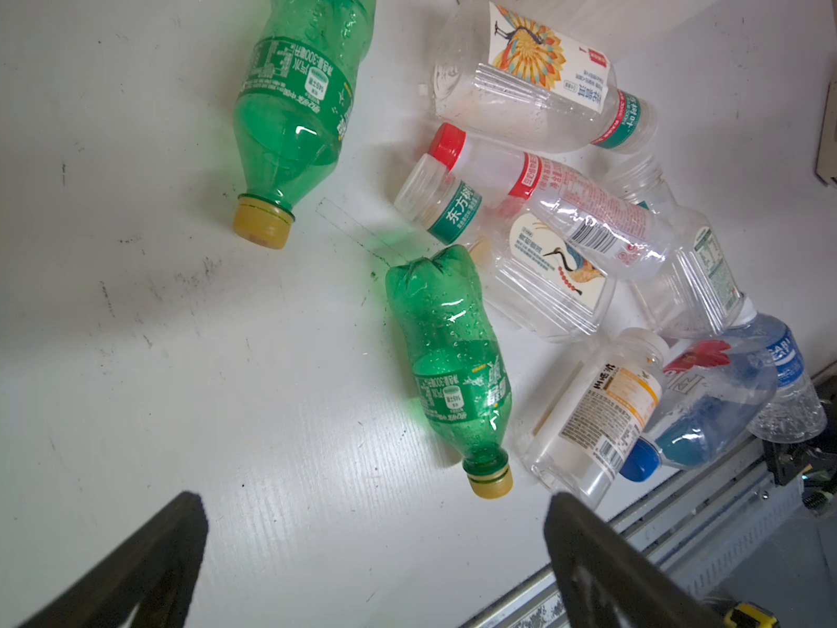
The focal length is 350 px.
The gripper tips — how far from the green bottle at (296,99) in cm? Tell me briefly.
It measures 18.0 centimetres.
